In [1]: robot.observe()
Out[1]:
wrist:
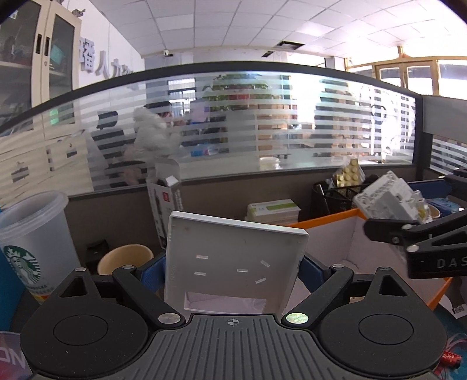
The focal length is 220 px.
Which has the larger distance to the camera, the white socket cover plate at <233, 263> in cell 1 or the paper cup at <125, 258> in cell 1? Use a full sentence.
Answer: As for the white socket cover plate at <233, 263> in cell 1 and the paper cup at <125, 258> in cell 1, the farther away is the paper cup.
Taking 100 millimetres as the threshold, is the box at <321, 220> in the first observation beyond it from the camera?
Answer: yes
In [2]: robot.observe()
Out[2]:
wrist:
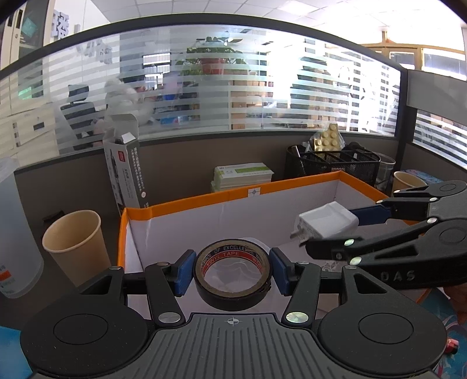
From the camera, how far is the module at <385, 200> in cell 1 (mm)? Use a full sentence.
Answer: The image puts the module at <385, 200> in cell 1 at a depth of 149 millimetres.
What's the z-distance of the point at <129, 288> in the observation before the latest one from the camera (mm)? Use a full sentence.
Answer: The depth at the point at <129, 288> in the observation before the latest one is 72 millimetres.
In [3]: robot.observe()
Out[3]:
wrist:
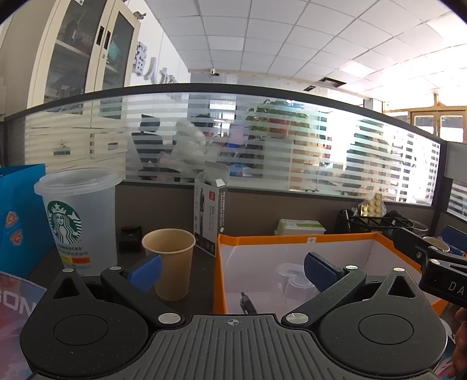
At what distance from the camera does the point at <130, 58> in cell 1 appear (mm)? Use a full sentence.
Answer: The point at <130, 58> in cell 1 is at a depth of 2883 millimetres.
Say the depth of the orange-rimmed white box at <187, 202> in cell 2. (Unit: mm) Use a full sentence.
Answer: The distance from the camera to the orange-rimmed white box at <187, 202> in cell 2 is 217 millimetres.
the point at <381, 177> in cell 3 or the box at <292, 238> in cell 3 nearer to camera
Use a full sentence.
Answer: Between the point at <381, 177> in cell 3 and the box at <292, 238> in cell 3, the one closer to the camera is the box at <292, 238> in cell 3.
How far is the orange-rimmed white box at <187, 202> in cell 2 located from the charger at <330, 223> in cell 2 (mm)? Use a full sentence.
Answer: Taking depth into account, the orange-rimmed white box at <187, 202> in cell 2 and the charger at <330, 223> in cell 2 are 138 millimetres apart.
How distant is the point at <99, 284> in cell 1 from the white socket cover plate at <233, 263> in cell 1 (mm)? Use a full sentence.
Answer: Measured point to point, the white socket cover plate at <233, 263> in cell 1 and the point at <99, 284> in cell 1 are 77 millimetres apart.
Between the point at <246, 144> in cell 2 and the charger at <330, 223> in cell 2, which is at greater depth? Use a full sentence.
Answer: Between the point at <246, 144> in cell 2 and the charger at <330, 223> in cell 2, the more distant from the lens is the point at <246, 144> in cell 2.
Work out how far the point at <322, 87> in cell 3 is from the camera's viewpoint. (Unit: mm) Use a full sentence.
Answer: The point at <322, 87> in cell 3 appears at a camera distance of 4434 millimetres.
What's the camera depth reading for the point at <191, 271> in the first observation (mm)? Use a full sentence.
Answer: The distance from the camera to the point at <191, 271> in the first observation comes out to 125 millimetres.
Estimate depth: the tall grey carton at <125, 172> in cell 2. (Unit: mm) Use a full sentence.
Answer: The distance from the camera to the tall grey carton at <125, 172> in cell 2 is 288 millimetres.
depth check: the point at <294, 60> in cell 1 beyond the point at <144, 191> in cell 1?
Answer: yes
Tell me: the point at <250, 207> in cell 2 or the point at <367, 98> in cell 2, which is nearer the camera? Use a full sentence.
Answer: Depth-wise, of the point at <250, 207> in cell 2 and the point at <367, 98> in cell 2, the nearer is the point at <250, 207> in cell 2.
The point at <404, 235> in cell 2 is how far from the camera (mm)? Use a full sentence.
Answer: The camera is separated from the point at <404, 235> in cell 2 by 98 millimetres.
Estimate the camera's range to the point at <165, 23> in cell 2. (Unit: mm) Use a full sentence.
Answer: The depth at the point at <165, 23> in cell 2 is 250 millimetres.
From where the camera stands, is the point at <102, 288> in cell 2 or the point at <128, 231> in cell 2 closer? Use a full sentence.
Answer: For the point at <102, 288> in cell 2 versus the point at <128, 231> in cell 2, closer to the camera is the point at <102, 288> in cell 2.
